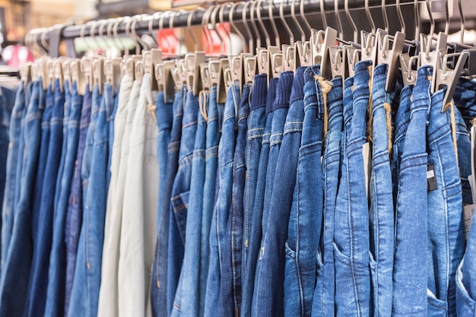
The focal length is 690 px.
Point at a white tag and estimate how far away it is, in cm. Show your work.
Pixel: (367, 165)
Opposite edges: (367, 142), (367, 198)
Size in the image = 198 − 142 = 56 px
Real size ≈ 8.5 cm
Depth = focal length × real size / size in the image = 690 × 8.5 / 56 = 104.7 cm
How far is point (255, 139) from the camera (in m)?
1.165
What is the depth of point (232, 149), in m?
1.199
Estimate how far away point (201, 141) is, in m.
1.259
